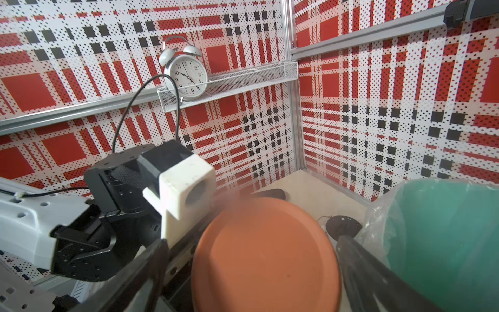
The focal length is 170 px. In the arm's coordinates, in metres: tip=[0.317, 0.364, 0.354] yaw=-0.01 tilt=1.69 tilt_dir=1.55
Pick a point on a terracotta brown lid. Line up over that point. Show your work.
Terracotta brown lid: pixel (271, 281)
Where the gripper would land: (252, 253)
Offset right in the image ≈ 0.009 m
Offset up in the image ≈ -0.012 m
Image right, in the arm's axes = (cos(yaw), sin(yaw)) = (cos(-0.01), sin(-0.01)) = (1.000, -0.010)
Image up, in the arm's axes = (-sin(yaw), cos(yaw)) = (0.010, 1.000)
Move = offset right × image right + offset up × image up = 0.009 × (1.000, -0.010) + (-0.012) × (0.010, 1.000) = (0.009, -0.012) m
Target = tip + move = (0.317, 0.364) + (0.009, -0.012) = (0.326, 0.352) m
Distance to move = √(0.009² + (-0.012)²) = 0.015 m
Lined up already (within 0.02 m)? 0.015 < 0.02, so yes
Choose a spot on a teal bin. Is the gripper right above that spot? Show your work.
Teal bin: pixel (430, 231)
Where the gripper would land: (252, 253)
Offset right in the image ≈ 0.231 m
Offset up in the image ≈ 0.124 m
Image right, in the arm's axes = (cos(yaw), sin(yaw)) = (cos(-0.01), sin(-0.01)) = (1.000, -0.010)
Image up, in the arm's axes = (-sin(yaw), cos(yaw)) = (0.010, 1.000)
Move = offset right × image right + offset up × image up = 0.231 × (1.000, -0.010) + 0.124 × (0.010, 1.000) = (0.232, 0.122) m
Target = tip + move = (0.317, 0.364) + (0.232, 0.122) = (0.549, 0.486) m
Distance to move = √(0.232² + 0.122²) = 0.262 m
Lined up (within 0.02 m)? 0.262 ≥ 0.02, so no
